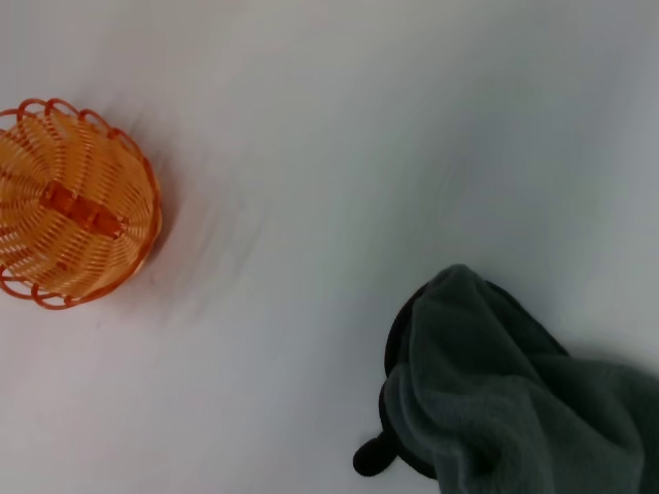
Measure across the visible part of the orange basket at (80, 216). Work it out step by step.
True size ≈ 12.6 cm
Edge pixels: (80, 111), (80, 303)
Apparent size = 303 - 111 = 192 px
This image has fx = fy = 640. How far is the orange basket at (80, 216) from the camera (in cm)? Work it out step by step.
Depth = focal length × true size / apparent size = 640 × 12.6 / 192 = 42.0 cm
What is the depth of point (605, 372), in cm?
35.5
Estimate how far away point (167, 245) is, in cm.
41.9
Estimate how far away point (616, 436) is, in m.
0.341
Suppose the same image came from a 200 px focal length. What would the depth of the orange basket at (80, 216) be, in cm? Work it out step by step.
Depth = focal length × true size / apparent size = 200 × 12.6 / 192 = 13.1 cm
